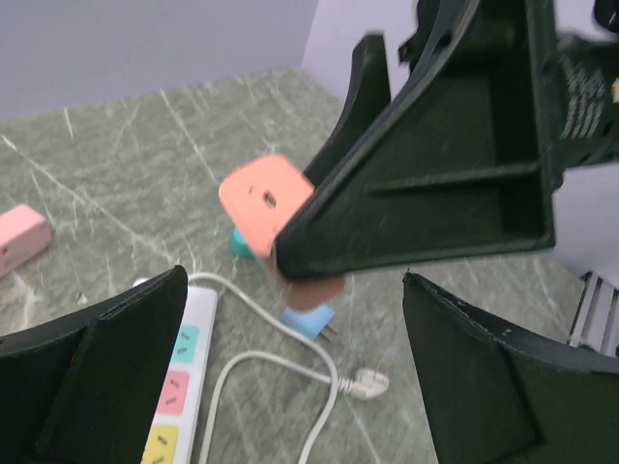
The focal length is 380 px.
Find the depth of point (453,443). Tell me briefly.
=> 97 mm or so.
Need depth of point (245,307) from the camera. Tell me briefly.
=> I'd estimate 403 mm.
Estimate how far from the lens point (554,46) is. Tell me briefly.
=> Maybe 105 mm.
